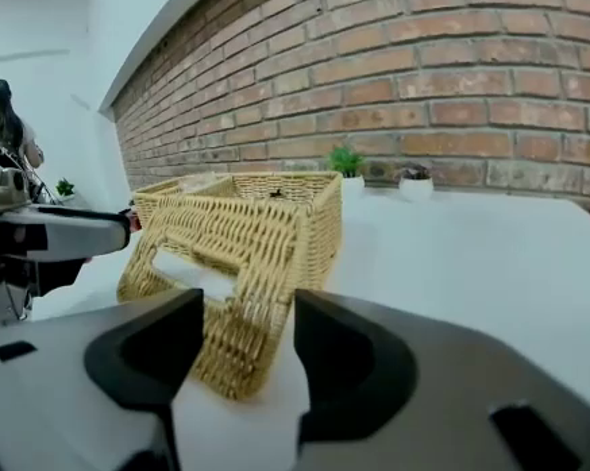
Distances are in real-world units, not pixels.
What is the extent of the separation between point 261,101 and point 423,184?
0.46 meters

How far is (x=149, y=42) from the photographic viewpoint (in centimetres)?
47.4

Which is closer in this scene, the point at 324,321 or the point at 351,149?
the point at 324,321

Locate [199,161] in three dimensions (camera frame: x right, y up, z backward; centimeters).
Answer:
(-39.8, 30.6, -74.9)

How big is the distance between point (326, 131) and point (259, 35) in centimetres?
34.1

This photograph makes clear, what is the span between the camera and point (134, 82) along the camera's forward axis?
78.0 centimetres

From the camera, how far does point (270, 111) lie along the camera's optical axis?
49.7 cm

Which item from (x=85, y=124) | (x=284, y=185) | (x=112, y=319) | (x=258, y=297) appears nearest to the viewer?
(x=112, y=319)

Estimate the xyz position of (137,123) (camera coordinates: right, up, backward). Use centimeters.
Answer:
(-102.5, 71.3, -94.2)

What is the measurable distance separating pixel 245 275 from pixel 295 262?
1.32 inches

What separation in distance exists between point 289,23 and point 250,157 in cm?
40.6

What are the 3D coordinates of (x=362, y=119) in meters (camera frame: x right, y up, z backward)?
(0.160, 0.247, -0.406)

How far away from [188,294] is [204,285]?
14.4 cm

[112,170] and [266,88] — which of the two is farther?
[112,170]

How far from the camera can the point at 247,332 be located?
4.72 inches

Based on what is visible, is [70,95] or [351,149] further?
[70,95]

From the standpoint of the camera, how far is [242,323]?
0.401ft

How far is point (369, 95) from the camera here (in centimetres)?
37.4

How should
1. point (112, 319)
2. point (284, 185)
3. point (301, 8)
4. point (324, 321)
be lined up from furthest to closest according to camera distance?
point (301, 8) → point (284, 185) → point (324, 321) → point (112, 319)

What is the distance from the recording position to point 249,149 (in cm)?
59.4

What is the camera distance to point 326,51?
0.36 metres

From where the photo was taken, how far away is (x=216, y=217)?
6.16 inches

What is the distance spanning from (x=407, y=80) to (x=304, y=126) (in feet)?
0.85
